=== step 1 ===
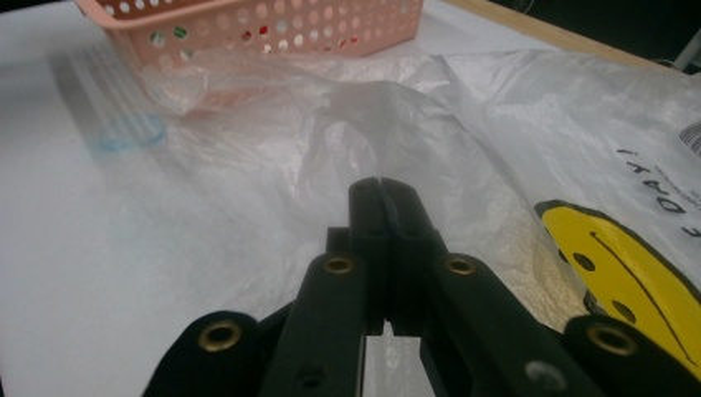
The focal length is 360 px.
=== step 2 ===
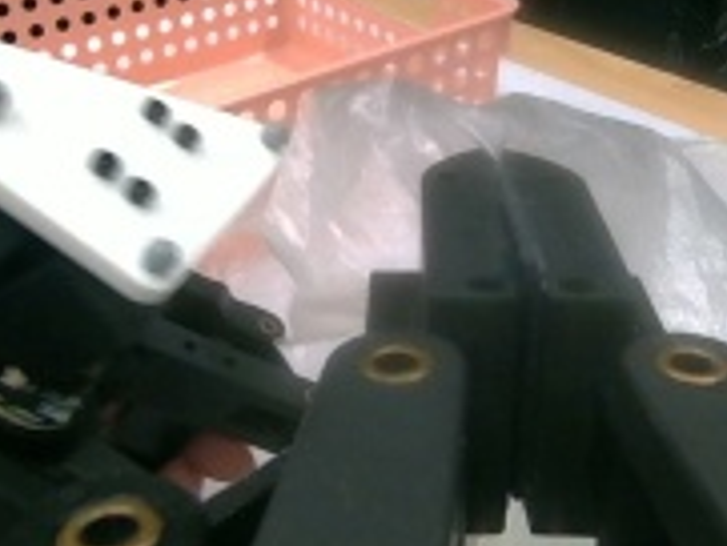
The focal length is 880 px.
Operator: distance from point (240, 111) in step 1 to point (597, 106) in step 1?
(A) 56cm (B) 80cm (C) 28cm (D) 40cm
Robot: C
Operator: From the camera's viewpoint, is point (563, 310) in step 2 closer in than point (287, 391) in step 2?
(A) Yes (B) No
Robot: A
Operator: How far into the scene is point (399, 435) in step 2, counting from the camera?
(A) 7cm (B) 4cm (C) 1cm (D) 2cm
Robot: A
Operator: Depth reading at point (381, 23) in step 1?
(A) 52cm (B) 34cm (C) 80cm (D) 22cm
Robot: B
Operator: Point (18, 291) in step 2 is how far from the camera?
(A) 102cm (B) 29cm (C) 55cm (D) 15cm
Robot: D
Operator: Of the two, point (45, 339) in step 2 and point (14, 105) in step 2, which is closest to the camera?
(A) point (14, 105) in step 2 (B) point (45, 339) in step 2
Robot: A
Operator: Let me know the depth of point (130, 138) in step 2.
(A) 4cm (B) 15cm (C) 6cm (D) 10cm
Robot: B
